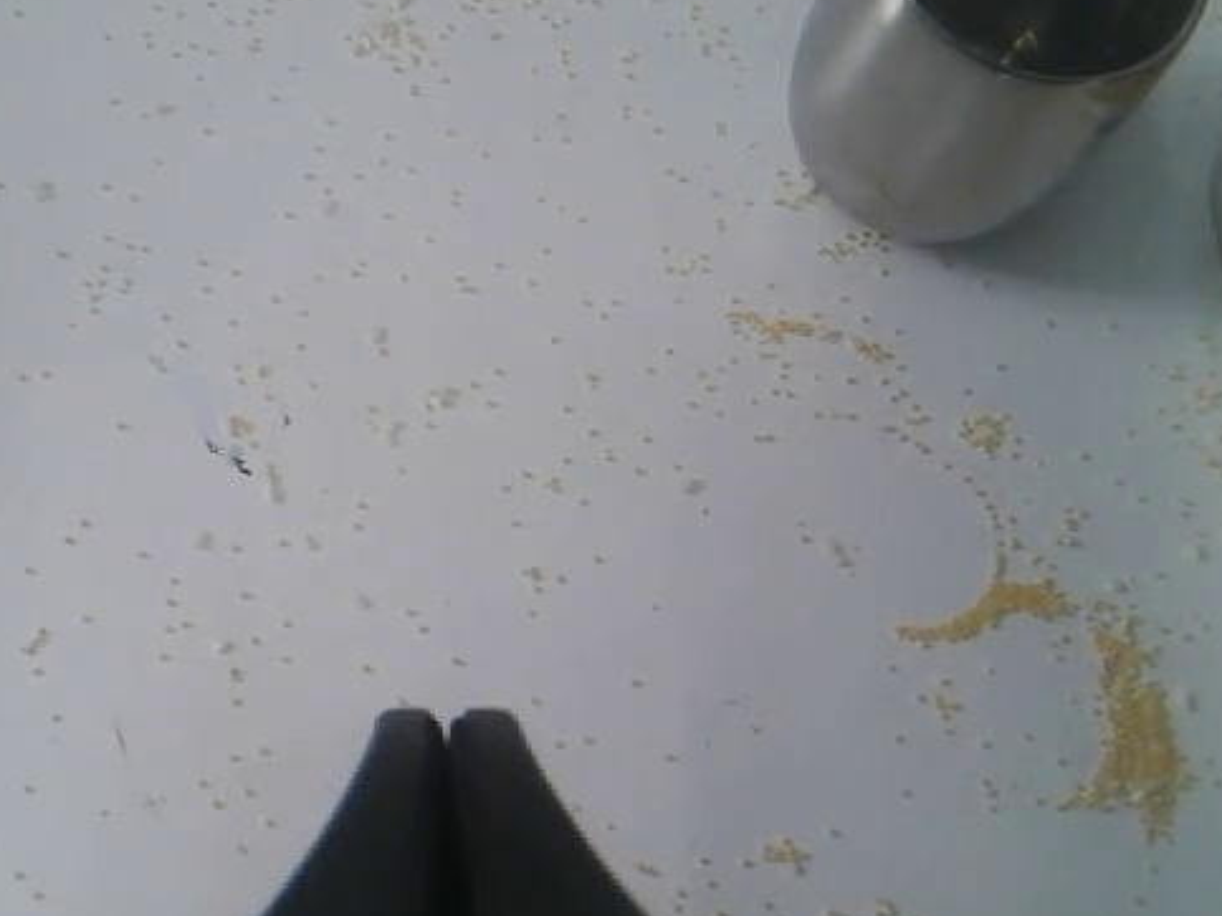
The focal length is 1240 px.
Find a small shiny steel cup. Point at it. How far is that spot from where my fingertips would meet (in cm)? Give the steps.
Where the fingertips would meet: at (444, 803), depth ≈ 12.0 cm
Small shiny steel cup: at (972, 51), depth ≈ 24.9 cm
Ahead = object depth − fingertip depth = 24.9 − 12.0 = 12.9 cm
Right of the fingertips ≈ 10.6 cm
Down from the fingertips ≈ -11.5 cm
Total distance = √(ahead² + right² + down²) = √(12.9² + 10.6² + (-11.5)²) = 20.3 cm
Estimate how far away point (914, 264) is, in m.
0.31
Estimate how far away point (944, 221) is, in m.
0.29
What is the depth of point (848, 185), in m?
0.30
